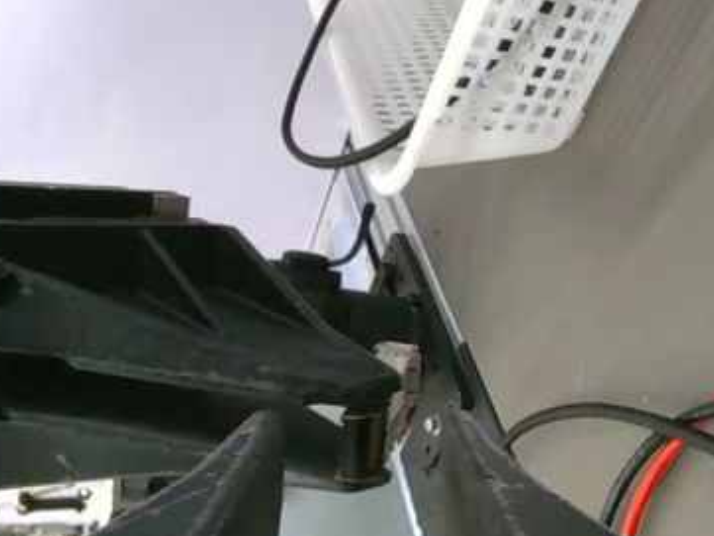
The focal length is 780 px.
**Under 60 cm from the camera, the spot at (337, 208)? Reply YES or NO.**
NO

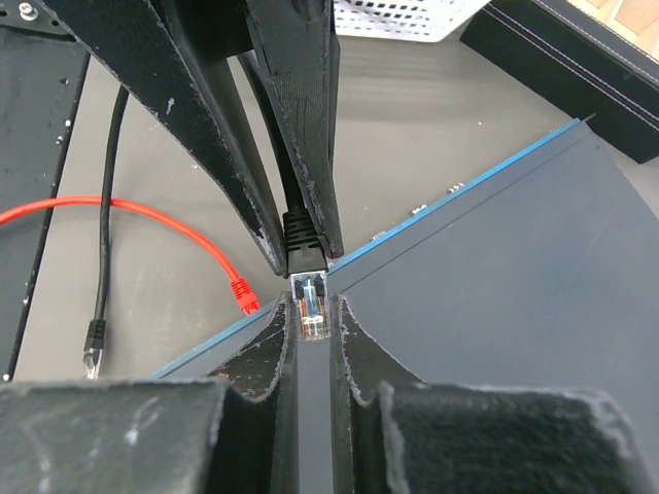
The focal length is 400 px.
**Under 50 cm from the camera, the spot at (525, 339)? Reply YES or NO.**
YES

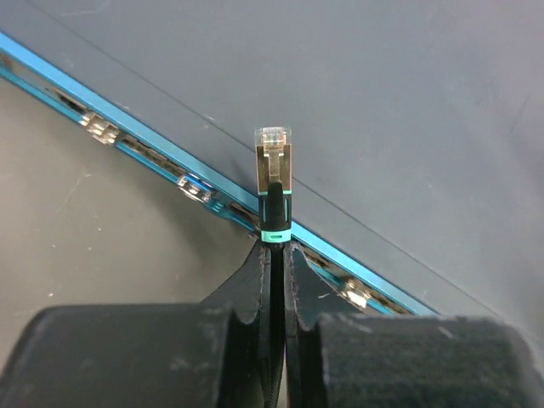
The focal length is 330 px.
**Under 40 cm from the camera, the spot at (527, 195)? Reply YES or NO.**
YES

